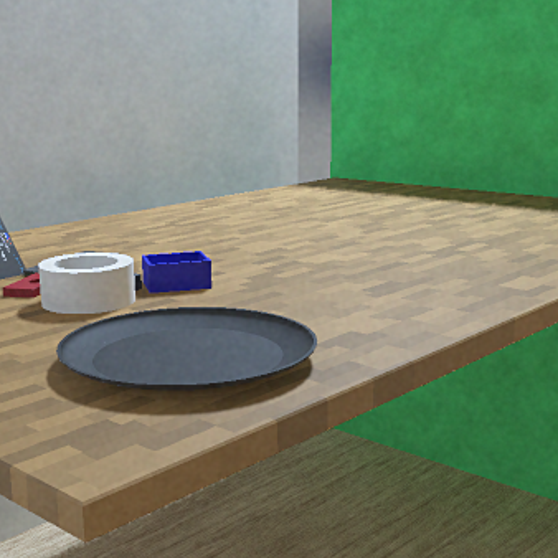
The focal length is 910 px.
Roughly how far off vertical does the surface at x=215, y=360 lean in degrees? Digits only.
90
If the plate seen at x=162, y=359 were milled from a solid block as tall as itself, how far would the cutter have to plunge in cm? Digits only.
1.4
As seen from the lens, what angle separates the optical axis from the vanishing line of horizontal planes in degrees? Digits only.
13
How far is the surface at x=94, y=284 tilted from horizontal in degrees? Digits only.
90
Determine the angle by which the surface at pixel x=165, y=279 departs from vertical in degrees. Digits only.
0
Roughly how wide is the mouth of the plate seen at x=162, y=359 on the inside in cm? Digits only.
23.8
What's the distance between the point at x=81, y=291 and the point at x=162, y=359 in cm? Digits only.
21.3
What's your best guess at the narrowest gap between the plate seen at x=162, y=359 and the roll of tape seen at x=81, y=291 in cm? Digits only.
8.6
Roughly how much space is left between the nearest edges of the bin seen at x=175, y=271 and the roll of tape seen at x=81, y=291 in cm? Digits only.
2.2
